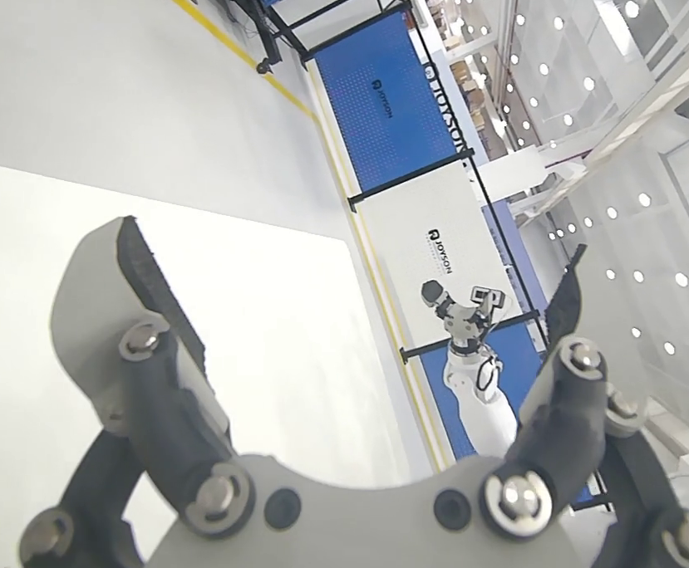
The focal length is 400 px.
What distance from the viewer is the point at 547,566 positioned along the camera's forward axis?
5.5 centimetres

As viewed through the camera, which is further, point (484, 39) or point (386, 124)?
point (484, 39)

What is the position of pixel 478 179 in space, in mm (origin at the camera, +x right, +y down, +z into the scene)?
(1110, -858, 3166)

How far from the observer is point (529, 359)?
312.6 cm

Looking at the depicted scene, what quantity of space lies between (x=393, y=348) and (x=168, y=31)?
2.71m

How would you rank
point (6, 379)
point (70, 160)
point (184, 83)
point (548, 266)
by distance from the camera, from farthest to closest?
point (548, 266) > point (184, 83) > point (70, 160) > point (6, 379)

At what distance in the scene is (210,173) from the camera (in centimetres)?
168.0

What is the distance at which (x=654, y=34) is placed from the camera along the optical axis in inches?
161.10

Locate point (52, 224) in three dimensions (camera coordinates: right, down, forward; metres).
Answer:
(-0.223, -0.045, 0.309)

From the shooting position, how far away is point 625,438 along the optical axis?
0.08m

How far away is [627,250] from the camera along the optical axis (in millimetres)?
6216

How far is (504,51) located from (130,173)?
6782mm

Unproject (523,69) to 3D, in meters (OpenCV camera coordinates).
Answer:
(2.990, -3.573, 6.025)

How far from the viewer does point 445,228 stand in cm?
325.4

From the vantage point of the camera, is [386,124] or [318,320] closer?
[318,320]

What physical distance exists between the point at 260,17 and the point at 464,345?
2.68 meters

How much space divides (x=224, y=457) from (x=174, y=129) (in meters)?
1.72

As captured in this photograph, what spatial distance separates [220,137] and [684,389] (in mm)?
7794

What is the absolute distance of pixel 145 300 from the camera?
89mm

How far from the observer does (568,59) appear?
5.34 meters

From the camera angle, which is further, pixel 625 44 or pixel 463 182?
pixel 625 44

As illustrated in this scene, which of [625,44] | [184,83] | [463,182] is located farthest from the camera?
[625,44]

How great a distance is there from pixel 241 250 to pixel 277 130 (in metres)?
2.22
